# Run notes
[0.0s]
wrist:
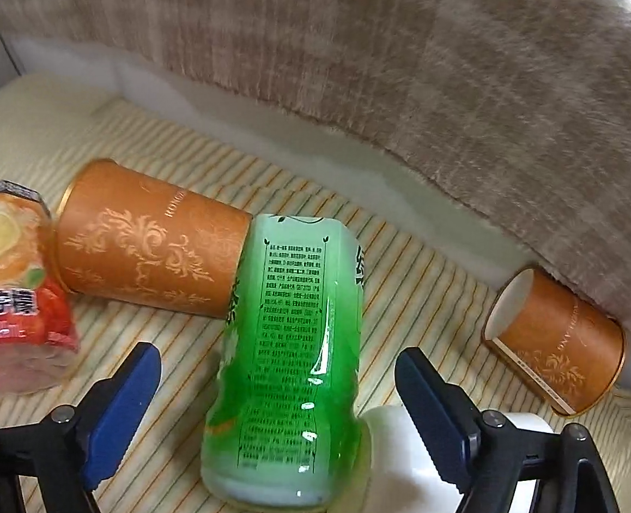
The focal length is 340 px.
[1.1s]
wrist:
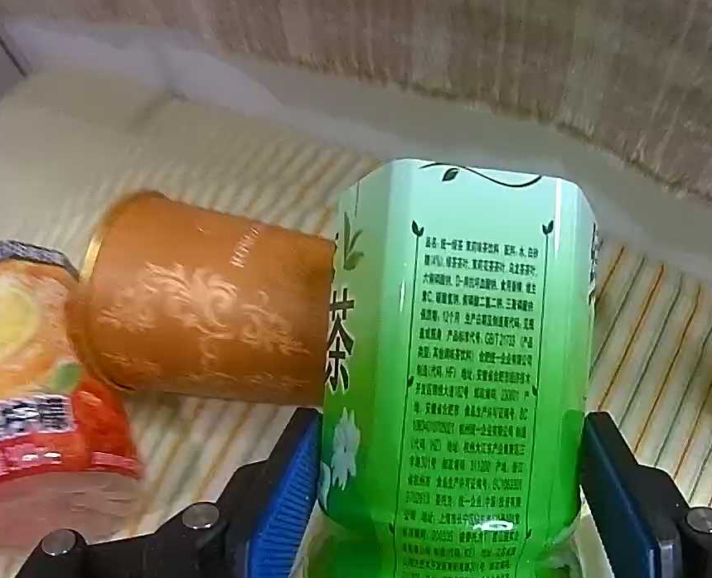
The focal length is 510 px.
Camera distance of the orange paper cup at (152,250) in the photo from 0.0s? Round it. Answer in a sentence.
Looking through the camera, the orange paper cup at (152,250) in the photo from 0.0s is about 13 cm away.

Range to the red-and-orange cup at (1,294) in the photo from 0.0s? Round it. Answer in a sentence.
The camera is separated from the red-and-orange cup at (1,294) in the photo from 0.0s by 9 cm.

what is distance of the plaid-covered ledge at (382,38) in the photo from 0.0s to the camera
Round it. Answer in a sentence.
The camera's distance to the plaid-covered ledge at (382,38) in the photo from 0.0s comes out to 11 cm.

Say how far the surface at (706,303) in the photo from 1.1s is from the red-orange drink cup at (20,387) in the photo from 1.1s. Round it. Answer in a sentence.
The Euclidean distance from the surface at (706,303) in the photo from 1.1s to the red-orange drink cup at (20,387) in the photo from 1.1s measures 25 cm.

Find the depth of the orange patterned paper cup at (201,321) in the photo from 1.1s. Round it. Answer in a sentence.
The orange patterned paper cup at (201,321) in the photo from 1.1s lies at roughly 15 cm from the camera.

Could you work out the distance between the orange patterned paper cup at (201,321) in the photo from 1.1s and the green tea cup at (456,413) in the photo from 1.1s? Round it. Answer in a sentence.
The real-world distance between the orange patterned paper cup at (201,321) in the photo from 1.1s and the green tea cup at (456,413) in the photo from 1.1s is approximately 9 cm.

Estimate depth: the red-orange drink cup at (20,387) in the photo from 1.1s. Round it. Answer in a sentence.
As far as I can tell, the red-orange drink cup at (20,387) in the photo from 1.1s is 13 cm from the camera.

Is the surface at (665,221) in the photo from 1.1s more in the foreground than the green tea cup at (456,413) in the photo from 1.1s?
Nope.

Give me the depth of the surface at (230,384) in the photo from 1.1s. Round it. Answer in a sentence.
From where the picture was taken, the surface at (230,384) in the photo from 1.1s is about 15 cm away.

